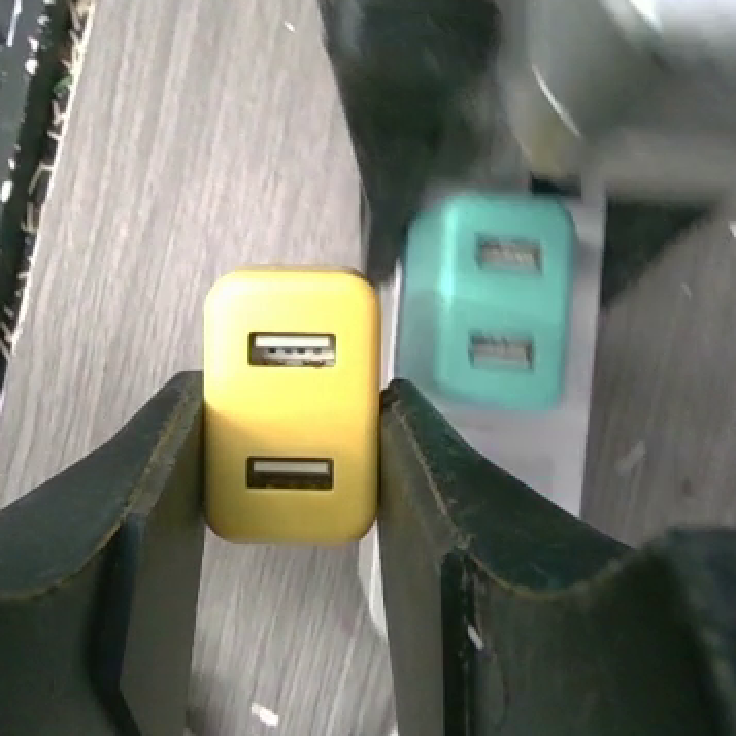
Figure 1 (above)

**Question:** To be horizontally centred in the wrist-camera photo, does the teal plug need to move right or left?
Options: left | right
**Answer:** left

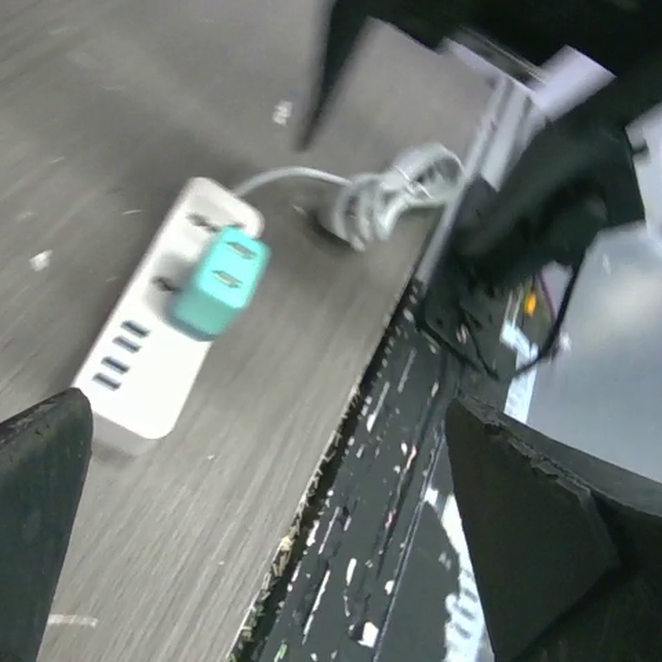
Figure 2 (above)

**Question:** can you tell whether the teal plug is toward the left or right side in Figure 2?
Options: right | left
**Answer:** left

